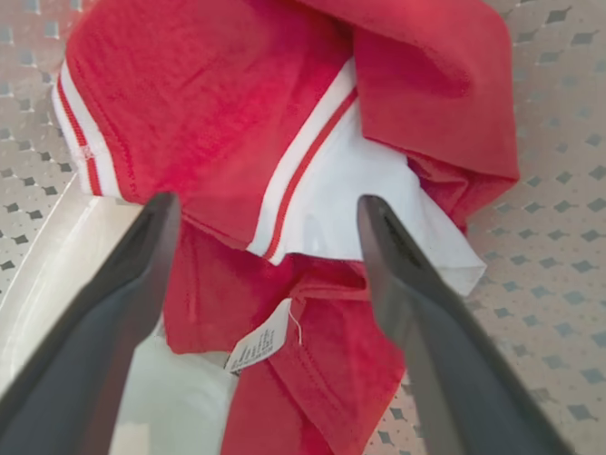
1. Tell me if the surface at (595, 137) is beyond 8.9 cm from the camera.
Yes.
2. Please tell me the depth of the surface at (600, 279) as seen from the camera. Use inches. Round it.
It's 8 in away.
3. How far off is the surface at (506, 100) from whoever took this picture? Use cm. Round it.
Its depth is about 18 cm.
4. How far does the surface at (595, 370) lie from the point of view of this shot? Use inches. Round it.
That's 7 in.
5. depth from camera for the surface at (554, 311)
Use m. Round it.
Roughly 0.20 m.
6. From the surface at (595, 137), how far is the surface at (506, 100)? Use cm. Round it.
Estimated: 4 cm.
